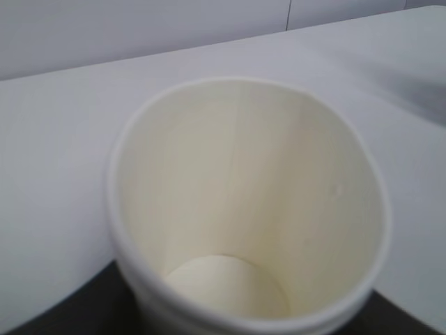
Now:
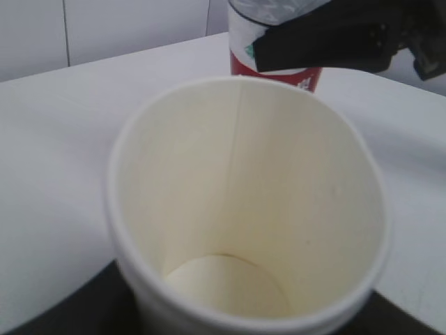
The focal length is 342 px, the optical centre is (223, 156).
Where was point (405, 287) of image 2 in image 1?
out of view
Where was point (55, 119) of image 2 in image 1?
[289, 69]
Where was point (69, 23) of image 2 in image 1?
out of view
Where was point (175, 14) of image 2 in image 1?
out of view
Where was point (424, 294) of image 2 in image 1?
out of view
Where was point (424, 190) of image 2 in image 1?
out of view
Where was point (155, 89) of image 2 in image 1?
[369, 52]
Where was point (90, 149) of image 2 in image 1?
[324, 93]
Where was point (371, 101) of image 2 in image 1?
out of view
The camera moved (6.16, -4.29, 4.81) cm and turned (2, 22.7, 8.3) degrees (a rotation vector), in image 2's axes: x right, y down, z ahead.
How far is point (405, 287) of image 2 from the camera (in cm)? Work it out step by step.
In image 1: out of view, so can't triangulate
Estimated depth ≈ 20.3 cm
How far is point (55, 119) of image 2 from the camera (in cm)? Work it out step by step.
In image 1: (289, 69)
Lens distortion: small
Corrected for the turn = (289, 69) rotated by (-2, -22.7, -8.3) degrees = (140, 82)
Parallax in x = 140 − 55 = 85 px
Pixels from centre = 140 − 223 = -83 px
Depth = (focal length × move right − pixels from centre × move ahead) / parallax = (342 × 6.16 − (-83) × 4.81) / 85 = (2106.72 − (-399.23)) / 85 = 2505.95 / 85 = 29.5 cm
